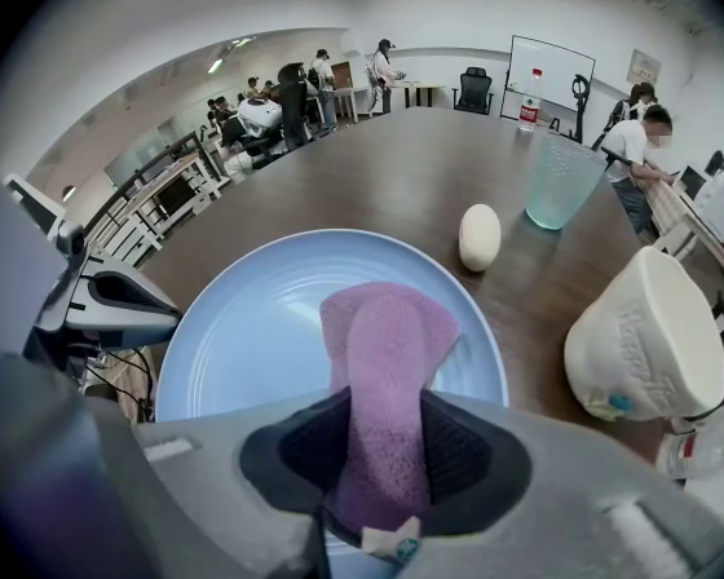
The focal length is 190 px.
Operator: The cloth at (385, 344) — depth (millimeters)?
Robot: About 99 mm.
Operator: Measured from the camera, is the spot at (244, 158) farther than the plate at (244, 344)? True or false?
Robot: true
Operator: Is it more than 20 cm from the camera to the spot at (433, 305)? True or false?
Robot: false
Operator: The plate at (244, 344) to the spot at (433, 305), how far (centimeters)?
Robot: It's about 15.6 cm.
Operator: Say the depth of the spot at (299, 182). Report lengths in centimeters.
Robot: The spot at (299, 182) sits about 34.0 cm away.
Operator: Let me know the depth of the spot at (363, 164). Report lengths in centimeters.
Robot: Close to 33.8 cm.
